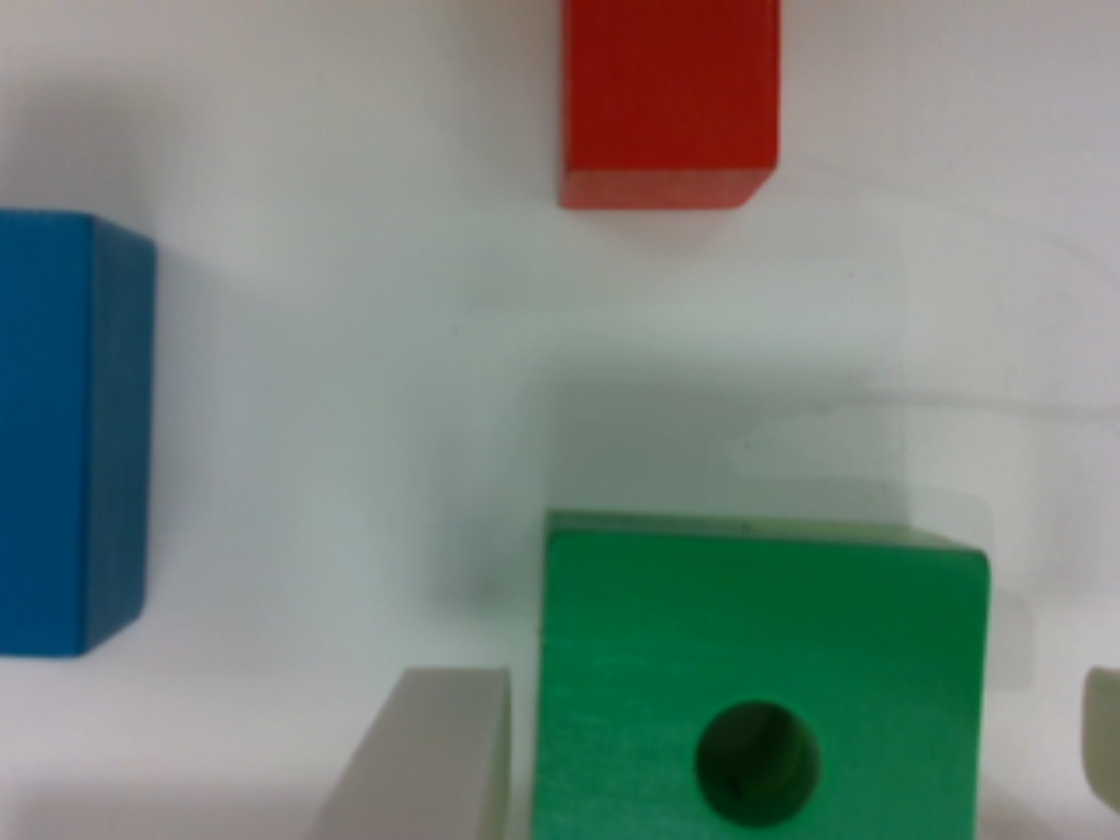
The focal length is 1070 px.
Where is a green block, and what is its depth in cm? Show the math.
Pixel: (761, 677)
Endpoints: (544, 676), (981, 694)
Apparent span = sqrt((981 - 544)^2 + (694 - 676)^2) = 437 px
Actual span: about 5.6 cm
Distance = focal length * actual span / apparent span = 1070 * 5.6 / 437 = 13.7 cm
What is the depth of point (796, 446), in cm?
16.8
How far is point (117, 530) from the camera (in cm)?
15.1
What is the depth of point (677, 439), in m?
0.168
